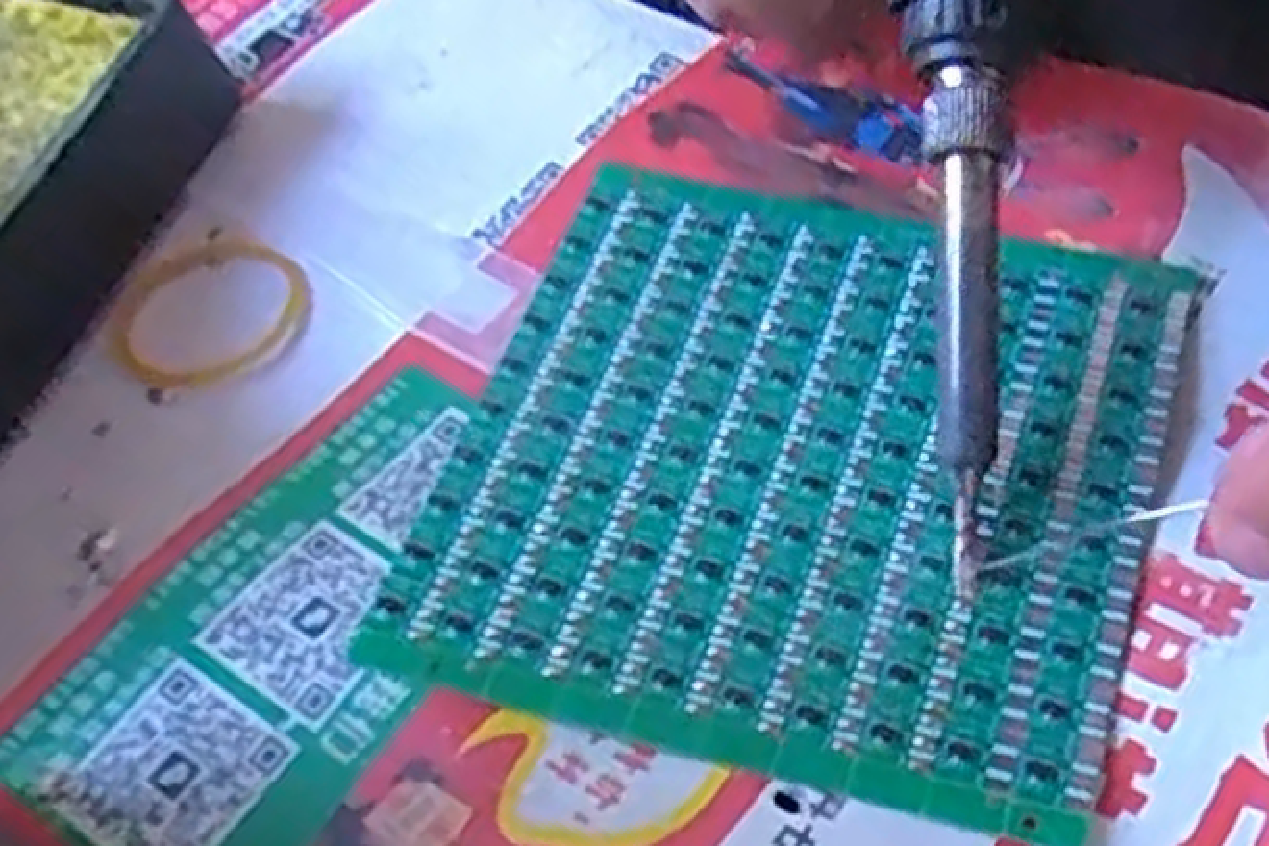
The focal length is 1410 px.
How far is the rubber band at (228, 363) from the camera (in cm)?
23.6
